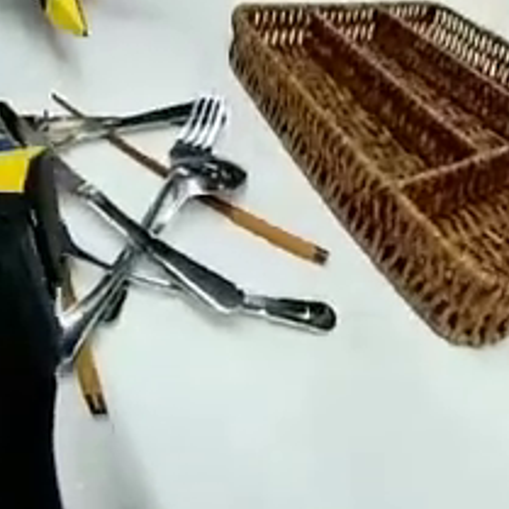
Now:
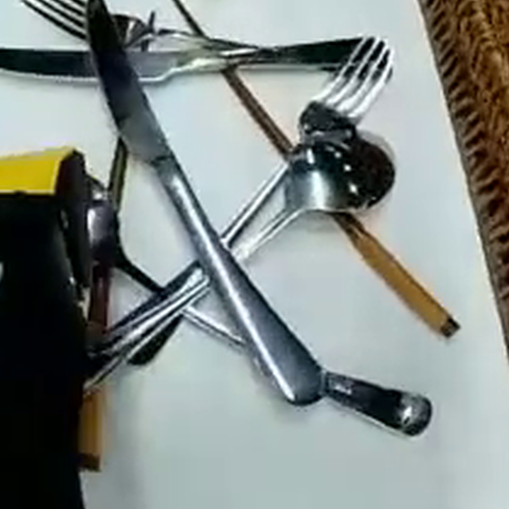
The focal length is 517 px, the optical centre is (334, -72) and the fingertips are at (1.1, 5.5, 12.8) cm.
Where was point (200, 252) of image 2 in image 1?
[129, 238]
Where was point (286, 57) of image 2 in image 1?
[148, 120]
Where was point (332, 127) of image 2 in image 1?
[194, 153]
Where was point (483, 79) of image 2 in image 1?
[298, 110]
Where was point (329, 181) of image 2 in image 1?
[201, 182]
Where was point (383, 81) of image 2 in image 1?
[220, 122]
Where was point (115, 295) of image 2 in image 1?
[77, 278]
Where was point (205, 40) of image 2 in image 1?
[86, 119]
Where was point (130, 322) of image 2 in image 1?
[93, 292]
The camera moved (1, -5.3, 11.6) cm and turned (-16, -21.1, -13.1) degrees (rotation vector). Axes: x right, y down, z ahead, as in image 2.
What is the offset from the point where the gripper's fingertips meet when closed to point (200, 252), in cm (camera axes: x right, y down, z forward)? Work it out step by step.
Same point in image 1: (129, 238)
Lens distortion: noticeable, but triangulation still works here
With the camera's turn undone = (129, 238) rotated by (16, 21.1, 13.1) degrees = (301, 26)
Parallax in y = 26 - 252 = -226 px
Pixels from centre = 26 - (-72) = 98 px
Depth = (focal length · move down - pixels from centre · move ahead) / parallax = (517 · (-5.3) - 98 · 11.6) / (-226) = (-2740.1 - 1136.8) / (-226) = -3876.9 / (-226) = 17.2 cm
Right of the camera ≈ -5.3 cm
Down from the camera ≈ 13.0 cm
From the fingertips = (right, down, depth) - fingertips = (-5.3, 13.0, 17.2) - (1.1, 5.5, 12.8) = (-6.4, 7.5, 4.4) cm
Between the fingers? no
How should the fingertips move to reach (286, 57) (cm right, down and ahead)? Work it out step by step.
Same point in image 1: (148, 120)
Lens distortion: too large to triangulate
Depth by eye ≈ 27.0 cm
Right of the camera ≈ -2.6 cm
Down from the camera ≈ 6.9 cm
From the fingertips = (right, down, depth) - fingertips = (-2.6, 6.9, 27.0) - (1.1, 5.5, 12.8) = (-3.7, 1.4, 14.2) cm
Between the fingers? no
